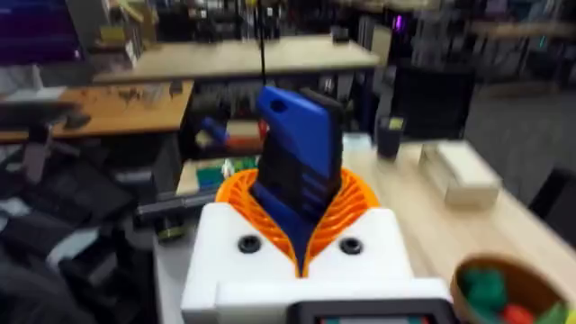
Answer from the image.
the depth at point [45, 17]? Use feet.
5.6 ft
the depth at point [176, 24]? Use feet.
13.4 ft
the depth at point [134, 64]? Use feet.
9.0 ft
the depth at point [79, 186]? Use feet.
2.7 ft
the depth at point [198, 27]? Use feet.
12.0 ft
